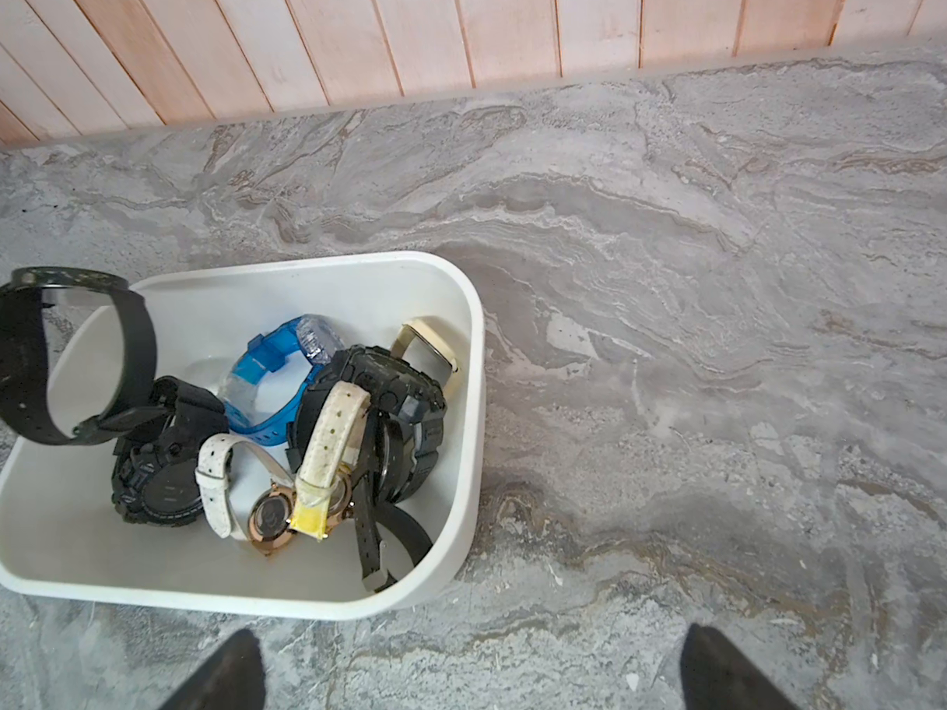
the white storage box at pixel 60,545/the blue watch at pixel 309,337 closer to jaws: The blue watch.
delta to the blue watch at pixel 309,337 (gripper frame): Left 9.9 cm / down 3.4 cm / forward 21.1 cm.
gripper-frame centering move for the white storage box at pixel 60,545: Left 21.6 cm / down 11.0 cm.
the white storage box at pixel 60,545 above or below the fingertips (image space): Above.
